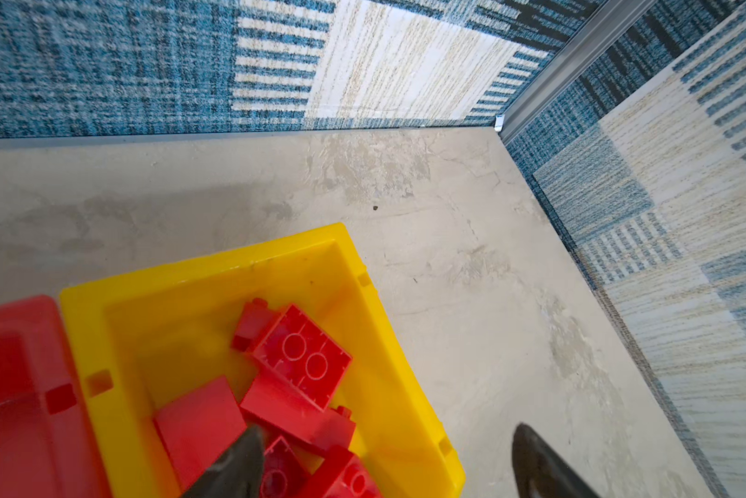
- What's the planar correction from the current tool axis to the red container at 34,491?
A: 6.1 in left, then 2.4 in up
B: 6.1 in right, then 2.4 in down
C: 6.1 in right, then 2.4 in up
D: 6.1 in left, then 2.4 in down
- D: 6.1 in left, then 2.4 in down
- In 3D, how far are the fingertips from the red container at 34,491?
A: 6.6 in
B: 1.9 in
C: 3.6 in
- A: 6.6 in
